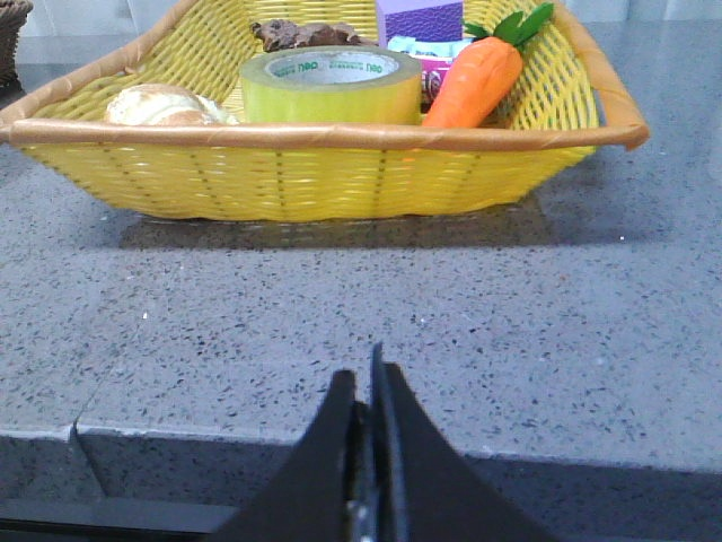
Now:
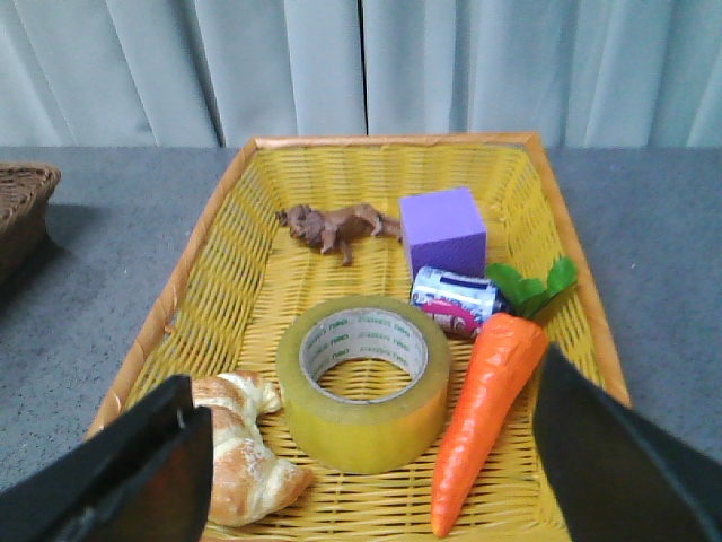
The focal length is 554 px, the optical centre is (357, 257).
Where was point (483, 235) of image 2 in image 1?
[460, 6]
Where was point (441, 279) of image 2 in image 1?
[416, 40]
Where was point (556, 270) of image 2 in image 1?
[534, 11]
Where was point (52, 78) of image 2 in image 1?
out of view
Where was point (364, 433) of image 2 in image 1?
[330, 103]
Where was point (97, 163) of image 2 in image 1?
[74, 43]
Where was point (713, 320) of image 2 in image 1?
[695, 99]
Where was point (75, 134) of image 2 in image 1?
[54, 24]
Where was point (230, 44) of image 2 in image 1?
out of view
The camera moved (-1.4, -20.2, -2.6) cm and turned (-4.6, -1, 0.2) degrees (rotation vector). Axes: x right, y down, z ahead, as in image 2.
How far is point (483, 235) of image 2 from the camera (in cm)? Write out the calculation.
Match in image 1: (460, 6)
Lens distortion: small
With the camera's turn undone = (460, 6) rotated by (4.6, 1, -0.2) degrees = (474, -51)
Parallax in y = -51 - 235 = -286 px
Pixels from centre = -51 - 257 = -308 px
Depth = (focal length * move down - pixels from centre * move ahead) / parallax = (554 * (-20.2) - (-308) * (-2.6)) / (-286) = (-11190.8 - 800.8) / (-286) = -11991.6 / (-286) = 41.9 cm
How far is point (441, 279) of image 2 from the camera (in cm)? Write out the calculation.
Match in image 1: (416, 40)
Lens distortion: small
With the camera's turn undone = (416, 40) rotated by (4.6, 1, -0.2) degrees = (427, -14)
Parallax in y = -14 - 279 = -293 px
Pixels from centre = -14 - 257 = -271 px
Depth = (focal length * move down - pixels from centre * move ahead) / parallax = (554 * (-20.2) - (-271) * (-2.6)) / (-293) = (-11190.8 - 704.6) / (-293) = -11895.4 / (-293) = 40.6 cm
